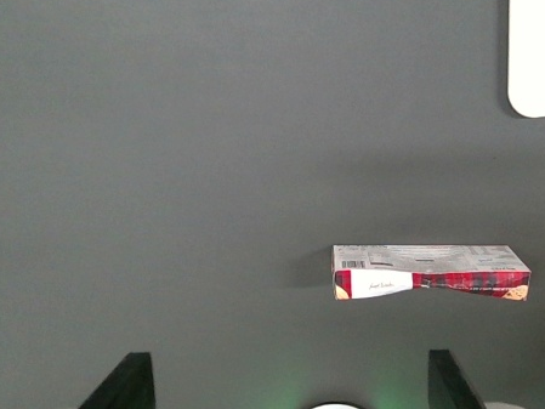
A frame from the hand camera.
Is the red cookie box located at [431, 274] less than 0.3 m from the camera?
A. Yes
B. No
B.
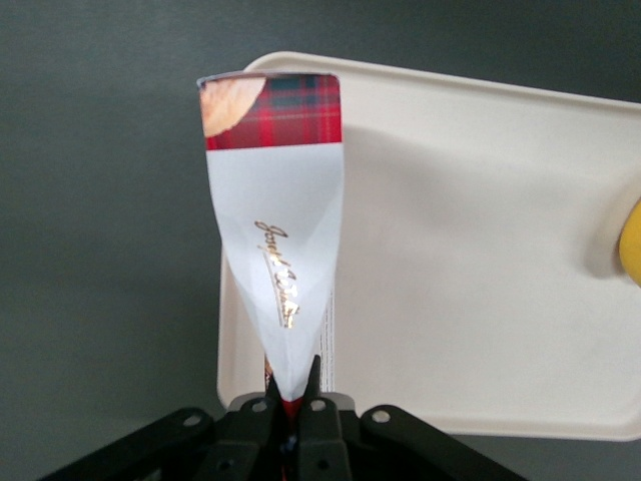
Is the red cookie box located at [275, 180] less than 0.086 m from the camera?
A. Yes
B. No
B.
